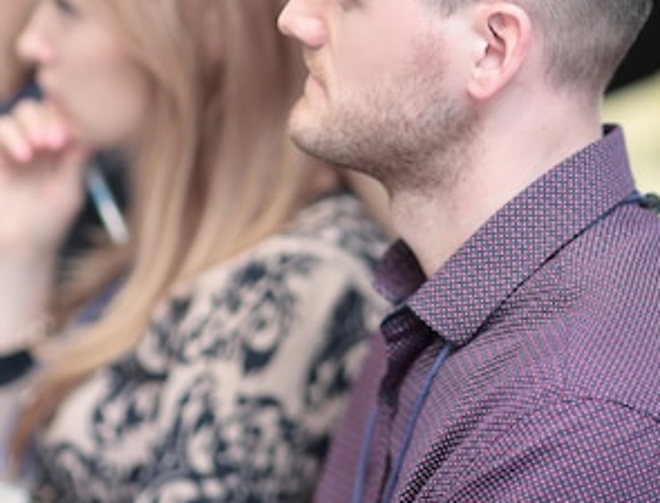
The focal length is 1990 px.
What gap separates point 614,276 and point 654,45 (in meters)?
2.33

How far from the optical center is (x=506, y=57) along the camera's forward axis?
126cm

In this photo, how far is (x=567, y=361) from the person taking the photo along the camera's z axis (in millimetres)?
1209

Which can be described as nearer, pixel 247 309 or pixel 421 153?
pixel 421 153

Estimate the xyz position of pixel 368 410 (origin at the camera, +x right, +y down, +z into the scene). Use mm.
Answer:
(29, 120, 1514)

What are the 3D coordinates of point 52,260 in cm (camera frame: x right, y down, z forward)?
(-28, 1, 202)

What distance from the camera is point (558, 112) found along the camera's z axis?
4.29 feet

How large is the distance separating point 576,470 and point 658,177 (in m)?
2.25

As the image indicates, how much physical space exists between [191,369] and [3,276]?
1.34 feet

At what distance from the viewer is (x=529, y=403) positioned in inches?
47.4

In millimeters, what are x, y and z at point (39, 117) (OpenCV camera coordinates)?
(-290, -133, 1973)

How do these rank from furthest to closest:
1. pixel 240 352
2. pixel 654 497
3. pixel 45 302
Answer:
1. pixel 45 302
2. pixel 240 352
3. pixel 654 497

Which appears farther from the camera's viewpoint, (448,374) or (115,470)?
(115,470)

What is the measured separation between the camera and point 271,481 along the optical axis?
5.32ft

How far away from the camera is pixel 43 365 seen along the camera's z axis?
195cm

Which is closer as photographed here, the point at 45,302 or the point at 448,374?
the point at 448,374

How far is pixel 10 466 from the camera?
75.9 inches

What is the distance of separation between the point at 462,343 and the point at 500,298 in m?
0.04

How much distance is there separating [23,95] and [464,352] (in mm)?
1043

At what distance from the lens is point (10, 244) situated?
1984mm

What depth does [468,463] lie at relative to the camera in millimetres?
1220

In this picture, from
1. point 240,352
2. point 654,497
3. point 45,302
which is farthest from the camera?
point 45,302

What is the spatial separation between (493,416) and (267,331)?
0.43 m
